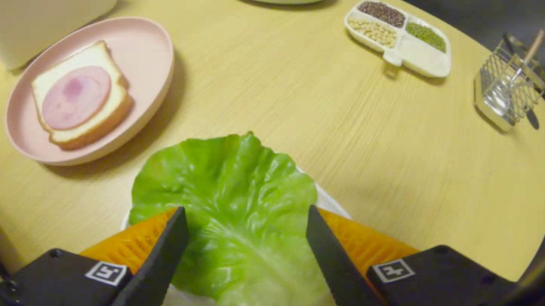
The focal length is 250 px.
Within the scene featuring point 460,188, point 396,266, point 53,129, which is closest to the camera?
point 396,266

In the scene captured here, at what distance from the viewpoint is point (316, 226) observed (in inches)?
5.36

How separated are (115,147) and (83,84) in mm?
97

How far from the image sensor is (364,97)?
245 millimetres

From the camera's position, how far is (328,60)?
266 mm

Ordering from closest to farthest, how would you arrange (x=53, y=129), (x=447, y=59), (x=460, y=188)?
(x=53, y=129), (x=460, y=188), (x=447, y=59)

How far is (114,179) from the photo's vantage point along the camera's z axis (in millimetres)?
185

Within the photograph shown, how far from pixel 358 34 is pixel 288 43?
0.300 feet

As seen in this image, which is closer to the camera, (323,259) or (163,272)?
(163,272)

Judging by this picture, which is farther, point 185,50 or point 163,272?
point 185,50

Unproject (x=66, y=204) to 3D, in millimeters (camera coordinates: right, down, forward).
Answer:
(-186, 66, 166)

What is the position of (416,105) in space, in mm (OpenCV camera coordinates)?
(166, -55, 245)

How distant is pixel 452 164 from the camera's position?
8.47 inches

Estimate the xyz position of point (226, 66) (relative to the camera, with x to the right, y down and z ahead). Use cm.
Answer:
(-5.0, -10.8, 25.3)

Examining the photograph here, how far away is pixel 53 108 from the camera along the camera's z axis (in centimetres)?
17.3

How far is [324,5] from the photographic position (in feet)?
1.06

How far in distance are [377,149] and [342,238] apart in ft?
0.44

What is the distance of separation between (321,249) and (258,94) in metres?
0.18

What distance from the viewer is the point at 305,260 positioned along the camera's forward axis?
0.14m

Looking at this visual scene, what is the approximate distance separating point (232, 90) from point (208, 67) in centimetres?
4.8

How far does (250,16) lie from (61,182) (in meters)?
0.34

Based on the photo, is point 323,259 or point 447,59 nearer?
point 323,259

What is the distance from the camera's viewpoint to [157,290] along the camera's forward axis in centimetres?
8.3
